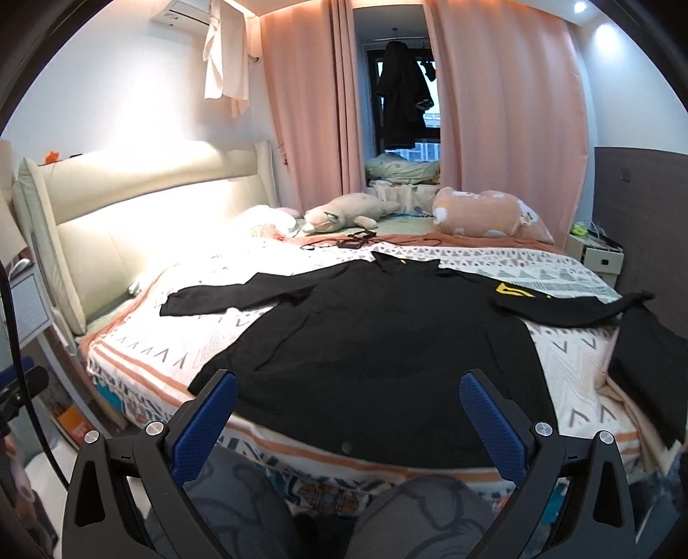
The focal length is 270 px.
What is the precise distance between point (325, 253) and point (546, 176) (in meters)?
1.620

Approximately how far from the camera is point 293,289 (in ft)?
2.245

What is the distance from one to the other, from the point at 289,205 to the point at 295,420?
1874 millimetres

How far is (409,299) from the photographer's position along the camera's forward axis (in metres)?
0.618

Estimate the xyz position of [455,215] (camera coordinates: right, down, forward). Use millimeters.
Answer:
(519, -386, 1167)

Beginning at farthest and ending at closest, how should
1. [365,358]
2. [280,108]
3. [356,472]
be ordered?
1. [280,108]
2. [365,358]
3. [356,472]

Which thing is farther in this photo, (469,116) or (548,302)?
(469,116)

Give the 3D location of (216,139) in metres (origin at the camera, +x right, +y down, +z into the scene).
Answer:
(-0.875, -1.030, 1.373)

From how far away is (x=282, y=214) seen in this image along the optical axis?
155.9 cm

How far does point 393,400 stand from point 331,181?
1.743 m

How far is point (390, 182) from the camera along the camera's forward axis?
1840 mm

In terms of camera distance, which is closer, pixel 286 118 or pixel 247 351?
pixel 247 351

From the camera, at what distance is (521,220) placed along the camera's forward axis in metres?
1.055

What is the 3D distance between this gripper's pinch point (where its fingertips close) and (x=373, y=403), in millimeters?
242

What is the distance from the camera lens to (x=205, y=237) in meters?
1.217

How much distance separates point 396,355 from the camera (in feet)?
1.405

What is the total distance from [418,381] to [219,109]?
77.37 inches

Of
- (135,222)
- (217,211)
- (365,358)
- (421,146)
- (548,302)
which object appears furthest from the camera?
(421,146)

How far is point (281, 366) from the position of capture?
41.3 cm

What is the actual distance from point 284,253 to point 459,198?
0.907 metres

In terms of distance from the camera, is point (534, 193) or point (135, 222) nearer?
point (135, 222)

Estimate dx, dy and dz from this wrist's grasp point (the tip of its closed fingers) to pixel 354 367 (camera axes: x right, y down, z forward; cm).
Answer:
(0.9, 7.6, 27.7)

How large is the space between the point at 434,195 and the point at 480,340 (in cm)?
156.1

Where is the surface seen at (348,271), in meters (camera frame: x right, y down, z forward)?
(0.000, -0.075, 0.822)

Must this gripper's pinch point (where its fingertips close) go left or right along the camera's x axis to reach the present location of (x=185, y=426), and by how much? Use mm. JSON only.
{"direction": "left", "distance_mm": 56}

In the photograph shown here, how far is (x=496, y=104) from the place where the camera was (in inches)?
48.09

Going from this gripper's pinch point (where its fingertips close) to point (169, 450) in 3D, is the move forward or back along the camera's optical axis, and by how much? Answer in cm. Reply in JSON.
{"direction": "back", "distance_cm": 7.2}
